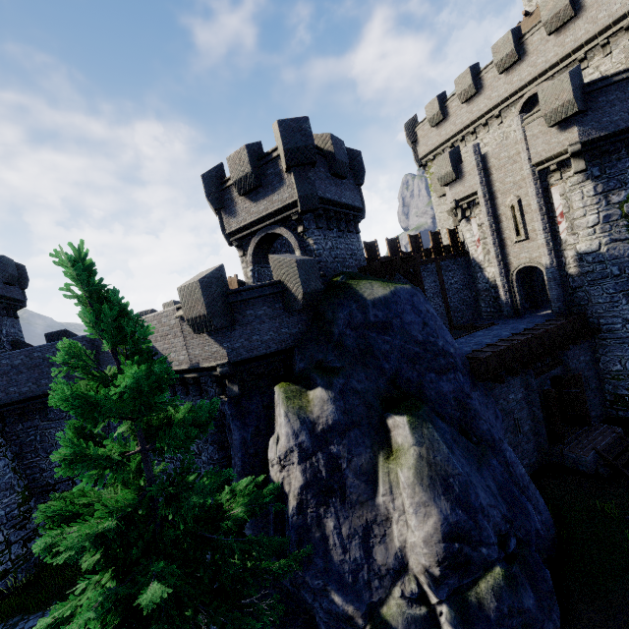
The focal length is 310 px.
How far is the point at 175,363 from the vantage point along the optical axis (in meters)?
13.2

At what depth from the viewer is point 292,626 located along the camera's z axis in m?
9.55

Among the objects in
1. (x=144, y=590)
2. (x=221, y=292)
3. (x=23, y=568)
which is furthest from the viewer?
(x=23, y=568)

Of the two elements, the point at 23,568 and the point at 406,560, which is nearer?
the point at 406,560

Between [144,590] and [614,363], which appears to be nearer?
[144,590]

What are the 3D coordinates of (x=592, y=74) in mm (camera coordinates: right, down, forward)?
(15491, -13407, 17547)

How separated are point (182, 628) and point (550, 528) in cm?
1187

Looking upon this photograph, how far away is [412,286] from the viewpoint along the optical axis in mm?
13375

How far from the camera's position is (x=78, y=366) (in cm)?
643

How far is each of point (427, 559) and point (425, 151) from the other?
29.5 meters

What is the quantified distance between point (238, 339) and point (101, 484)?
615 centimetres

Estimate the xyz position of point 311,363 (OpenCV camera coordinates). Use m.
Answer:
(-0.12, 1.73, 11.20)

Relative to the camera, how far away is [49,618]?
17.6 ft

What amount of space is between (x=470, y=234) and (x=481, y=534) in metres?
18.9

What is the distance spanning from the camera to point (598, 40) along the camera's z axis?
1686 cm

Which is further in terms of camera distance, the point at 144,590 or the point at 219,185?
the point at 219,185

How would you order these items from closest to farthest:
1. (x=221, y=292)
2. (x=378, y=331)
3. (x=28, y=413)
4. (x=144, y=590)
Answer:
(x=144, y=590) → (x=221, y=292) → (x=378, y=331) → (x=28, y=413)

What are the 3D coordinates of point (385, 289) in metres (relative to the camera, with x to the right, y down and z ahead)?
(2.93, -1.03, 12.94)

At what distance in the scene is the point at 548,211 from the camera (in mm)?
17406

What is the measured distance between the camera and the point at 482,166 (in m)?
19.7

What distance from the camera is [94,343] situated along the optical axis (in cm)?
1727

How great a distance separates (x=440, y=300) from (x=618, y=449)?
11.7 metres

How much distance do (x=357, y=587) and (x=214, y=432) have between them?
7.14 meters
